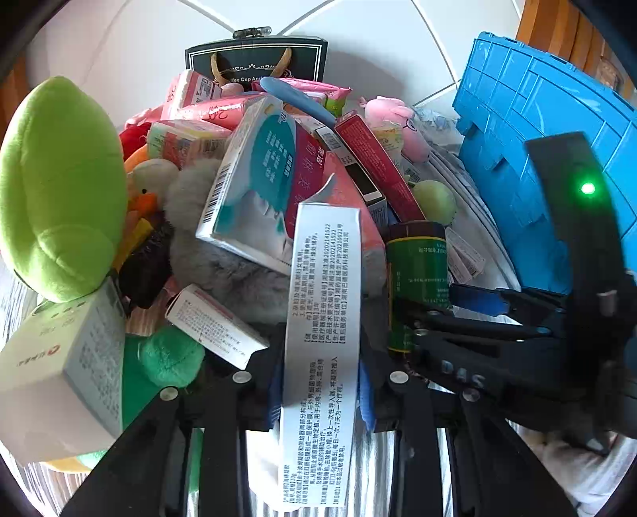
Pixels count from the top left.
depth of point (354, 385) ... 9 centimeters
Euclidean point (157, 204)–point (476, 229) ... 38 centimeters
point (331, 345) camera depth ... 10 centimeters
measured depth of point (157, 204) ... 16 centimeters
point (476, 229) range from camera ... 30 centimeters
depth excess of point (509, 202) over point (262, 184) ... 13 centimeters
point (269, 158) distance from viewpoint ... 14 centimeters
